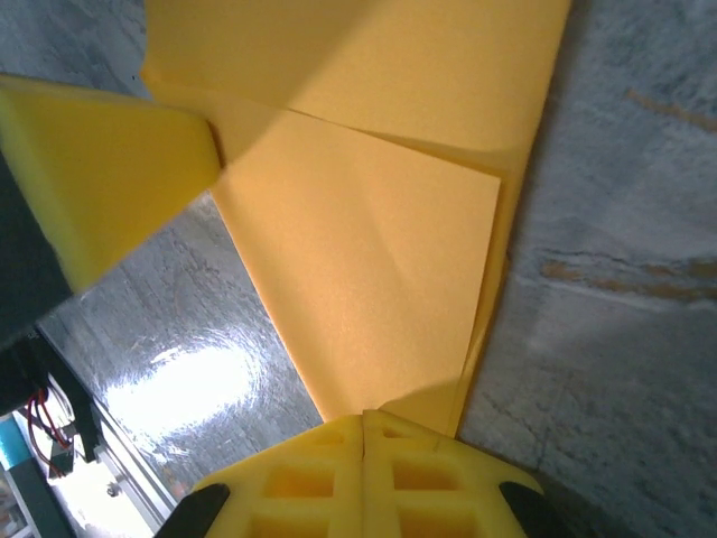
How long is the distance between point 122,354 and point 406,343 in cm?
17.4

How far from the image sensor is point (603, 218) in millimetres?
52

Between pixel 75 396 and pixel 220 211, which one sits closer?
pixel 220 211

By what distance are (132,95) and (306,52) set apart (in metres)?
0.07

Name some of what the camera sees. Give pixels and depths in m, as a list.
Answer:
- creased paper [370,269]: 0.078 m

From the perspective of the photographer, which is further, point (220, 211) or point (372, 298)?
point (220, 211)

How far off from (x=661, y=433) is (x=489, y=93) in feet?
0.16

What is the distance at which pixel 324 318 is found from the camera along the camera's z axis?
0.296ft

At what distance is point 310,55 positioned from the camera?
0.239ft

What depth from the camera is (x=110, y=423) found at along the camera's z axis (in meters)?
0.27

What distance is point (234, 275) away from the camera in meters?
0.11

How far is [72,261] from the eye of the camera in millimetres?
77

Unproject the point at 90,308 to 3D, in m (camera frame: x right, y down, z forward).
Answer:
(-0.133, 0.019, 0.213)

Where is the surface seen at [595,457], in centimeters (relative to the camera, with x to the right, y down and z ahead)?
(3.4, 2.7, 6.2)

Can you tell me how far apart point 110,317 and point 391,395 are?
0.16 m

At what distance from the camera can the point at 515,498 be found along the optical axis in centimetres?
5.9

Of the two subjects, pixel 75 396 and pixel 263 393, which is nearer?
pixel 263 393

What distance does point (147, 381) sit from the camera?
188 millimetres
